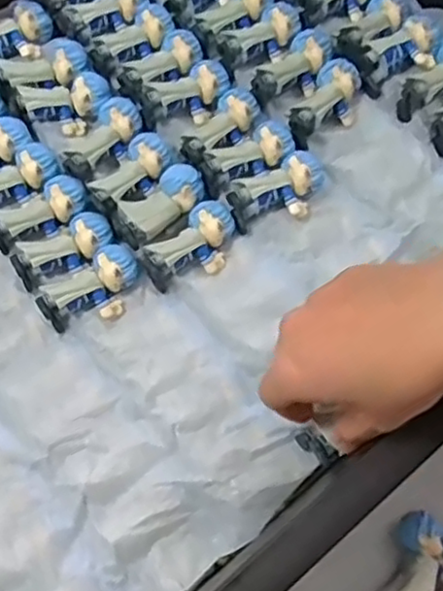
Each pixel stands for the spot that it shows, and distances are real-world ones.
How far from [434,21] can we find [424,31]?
1.4 centimetres

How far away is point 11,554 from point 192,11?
363 mm

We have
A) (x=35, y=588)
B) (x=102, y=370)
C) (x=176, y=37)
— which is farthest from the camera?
(x=176, y=37)

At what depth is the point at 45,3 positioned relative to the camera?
46.2 cm

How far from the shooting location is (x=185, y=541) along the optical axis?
373 mm

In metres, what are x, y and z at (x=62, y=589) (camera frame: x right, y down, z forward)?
(-0.086, 0.159, 0.362)

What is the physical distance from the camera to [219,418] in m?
0.387

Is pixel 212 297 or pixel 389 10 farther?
pixel 389 10

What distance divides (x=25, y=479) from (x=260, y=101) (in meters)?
0.273

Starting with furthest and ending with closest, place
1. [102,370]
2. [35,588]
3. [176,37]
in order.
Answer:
[176,37] → [102,370] → [35,588]

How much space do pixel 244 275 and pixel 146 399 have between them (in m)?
0.096

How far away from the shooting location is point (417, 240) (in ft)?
1.385

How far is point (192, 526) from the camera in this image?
37.5 centimetres

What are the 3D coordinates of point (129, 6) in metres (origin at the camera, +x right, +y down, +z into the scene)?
(-0.062, -0.194, 0.462)

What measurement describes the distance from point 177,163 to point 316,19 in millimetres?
143

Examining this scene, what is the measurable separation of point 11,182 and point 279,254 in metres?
0.169

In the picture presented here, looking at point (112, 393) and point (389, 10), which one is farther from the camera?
point (389, 10)

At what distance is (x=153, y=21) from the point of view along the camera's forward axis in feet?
1.485

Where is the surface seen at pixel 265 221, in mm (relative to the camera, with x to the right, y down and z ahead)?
(27, -45, 425)

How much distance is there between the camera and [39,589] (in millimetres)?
360

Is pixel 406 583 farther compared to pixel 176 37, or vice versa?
pixel 176 37

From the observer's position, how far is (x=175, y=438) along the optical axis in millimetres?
375

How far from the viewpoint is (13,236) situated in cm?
39.9
